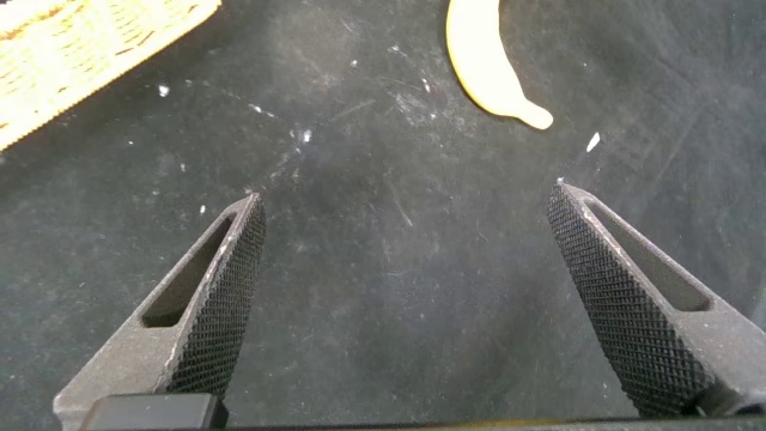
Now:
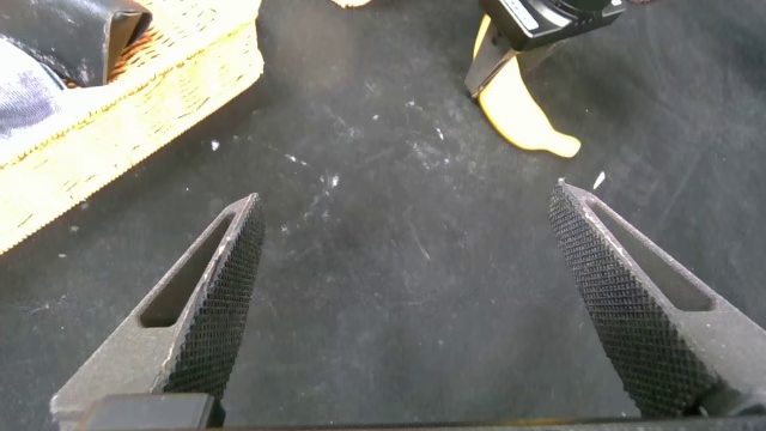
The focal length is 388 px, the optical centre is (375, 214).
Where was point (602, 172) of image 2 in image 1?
[597, 133]
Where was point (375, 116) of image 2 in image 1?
[353, 62]
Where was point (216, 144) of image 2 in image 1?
[164, 89]
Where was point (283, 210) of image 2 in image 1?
[246, 169]
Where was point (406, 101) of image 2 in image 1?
[389, 45]
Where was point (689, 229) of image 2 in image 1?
[680, 195]
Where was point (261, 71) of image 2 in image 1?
[219, 2]
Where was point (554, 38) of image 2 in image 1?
out of view
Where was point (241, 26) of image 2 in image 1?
out of view
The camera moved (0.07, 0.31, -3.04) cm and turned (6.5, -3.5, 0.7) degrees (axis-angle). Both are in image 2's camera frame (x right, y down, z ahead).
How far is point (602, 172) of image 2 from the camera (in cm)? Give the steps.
In image 1: (597, 133)
Lens distortion: small
Without the rotation = (597, 133) rotated by (-6.5, 3.5, -0.7) degrees = (625, 173)
Parallax in x = 625 - 602 = 23 px
Pixels from centre = 625 - 375 = 250 px
Depth = (focal length · move right - pixels from centre · move ahead) / parallax = (388 · 0.07 - 250 · (-3.04)) / 23 = (27.16 - (-760)) / 23 = 787.16 / 23 = 34.2 cm
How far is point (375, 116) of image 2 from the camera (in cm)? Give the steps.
In image 1: (353, 62)
Lens distortion: small
Without the rotation = (353, 62) rotated by (-6.5, 3.5, -0.7) degrees = (376, 111)
Parallax in y = 111 - 116 = -5 px, too small to triangulate
Depth by eye ≈ 31.9 cm
